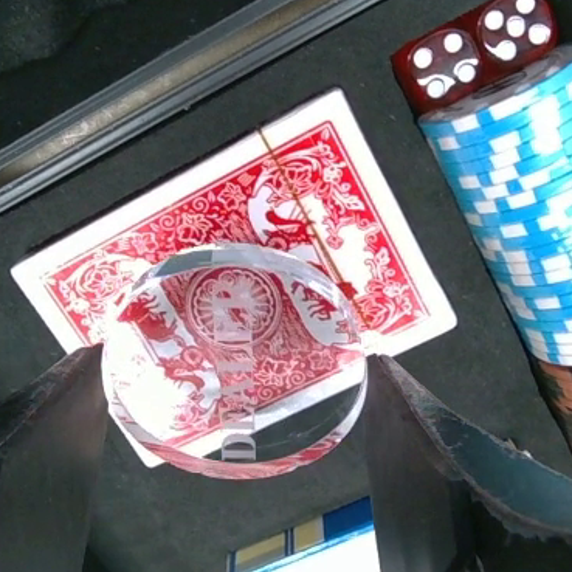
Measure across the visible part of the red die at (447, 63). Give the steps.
Physical span: about 1.9 cm
Edge pixels: (401, 87), (476, 50)
Apparent span = sqrt((476 - 401)^2 + (87 - 50)^2) = 84 px
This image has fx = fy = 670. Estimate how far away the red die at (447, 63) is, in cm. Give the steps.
Depth = focal length * physical span / apparent span = 670 * 1.9 / 84 = 15.2 cm
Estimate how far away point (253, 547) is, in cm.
19.5
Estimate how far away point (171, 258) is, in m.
0.154
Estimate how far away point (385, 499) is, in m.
0.114
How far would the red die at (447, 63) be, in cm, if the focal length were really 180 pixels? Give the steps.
Depth = focal length * physical span / apparent span = 180 * 1.9 / 84 = 4.1 cm
